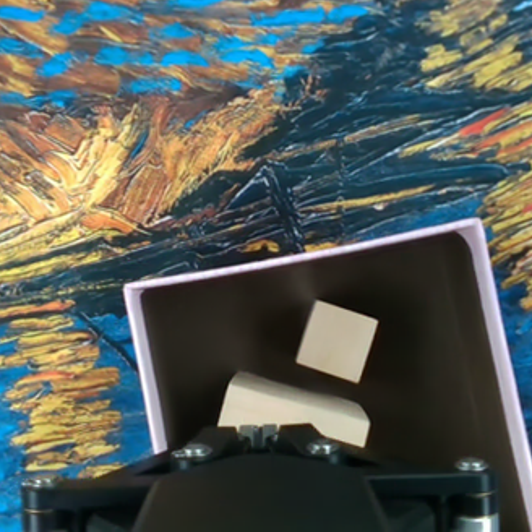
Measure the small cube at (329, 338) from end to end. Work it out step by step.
Actual size: about 2.9 cm
Endpoints: (306, 331), (368, 351)
Size in the image = sqrt((368 - 306)^2 + (351 - 331)^2) = 65 px
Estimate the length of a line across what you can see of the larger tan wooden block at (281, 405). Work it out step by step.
Actual size: about 6.1 cm
Endpoints: (224, 398), (367, 418)
Size in the image = sqrt((367 - 224)^2 + (418 - 398)^2) = 144 px
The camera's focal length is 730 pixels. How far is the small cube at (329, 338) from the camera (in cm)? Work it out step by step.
Depth = focal length * actual size / size in the image = 730 * 2.9 / 65 = 32.6 cm
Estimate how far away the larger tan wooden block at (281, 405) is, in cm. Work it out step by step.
Depth = focal length * actual size / size in the image = 730 * 6.1 / 144 = 30.9 cm
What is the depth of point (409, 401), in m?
0.356
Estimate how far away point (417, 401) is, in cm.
35.5
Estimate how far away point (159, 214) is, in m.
0.368
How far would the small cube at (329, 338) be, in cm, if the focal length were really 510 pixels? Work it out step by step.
Depth = focal length * actual size / size in the image = 510 * 2.9 / 65 = 22.8 cm
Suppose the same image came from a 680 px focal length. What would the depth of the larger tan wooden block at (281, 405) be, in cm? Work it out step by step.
Depth = focal length * actual size / size in the image = 680 * 6.1 / 144 = 28.8 cm
